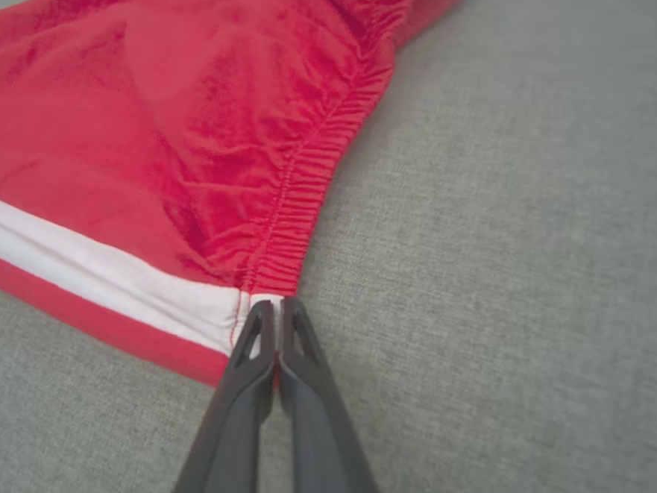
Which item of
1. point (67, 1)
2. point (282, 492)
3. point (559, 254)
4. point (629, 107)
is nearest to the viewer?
point (282, 492)

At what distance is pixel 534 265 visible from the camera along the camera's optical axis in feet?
0.390

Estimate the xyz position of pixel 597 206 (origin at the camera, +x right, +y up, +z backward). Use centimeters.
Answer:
(8.3, 1.2, -12.6)

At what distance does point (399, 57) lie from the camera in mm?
175

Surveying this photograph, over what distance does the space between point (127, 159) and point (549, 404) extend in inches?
7.02

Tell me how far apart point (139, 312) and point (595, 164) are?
6.42 inches

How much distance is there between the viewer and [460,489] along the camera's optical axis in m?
0.095

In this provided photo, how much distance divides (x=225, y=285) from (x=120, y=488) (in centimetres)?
7.5

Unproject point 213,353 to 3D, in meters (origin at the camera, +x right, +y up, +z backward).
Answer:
(-0.036, -0.034, -0.111)

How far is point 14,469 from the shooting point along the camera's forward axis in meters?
0.109

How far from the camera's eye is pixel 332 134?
0.146 m

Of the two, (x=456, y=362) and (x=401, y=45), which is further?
(x=401, y=45)

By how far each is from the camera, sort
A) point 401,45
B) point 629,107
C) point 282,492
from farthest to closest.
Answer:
point 401,45
point 629,107
point 282,492

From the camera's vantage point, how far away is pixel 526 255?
0.121m

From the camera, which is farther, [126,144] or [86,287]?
[126,144]

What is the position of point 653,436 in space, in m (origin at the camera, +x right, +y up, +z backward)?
(0.081, -0.047, -0.096)

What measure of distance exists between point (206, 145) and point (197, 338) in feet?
0.255

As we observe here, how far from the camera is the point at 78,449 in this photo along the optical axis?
0.365 feet

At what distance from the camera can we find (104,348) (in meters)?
0.127

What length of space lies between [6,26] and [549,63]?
0.985 ft

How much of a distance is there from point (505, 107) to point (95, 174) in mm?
169

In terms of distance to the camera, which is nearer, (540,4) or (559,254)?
(559,254)

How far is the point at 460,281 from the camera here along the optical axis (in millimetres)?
119
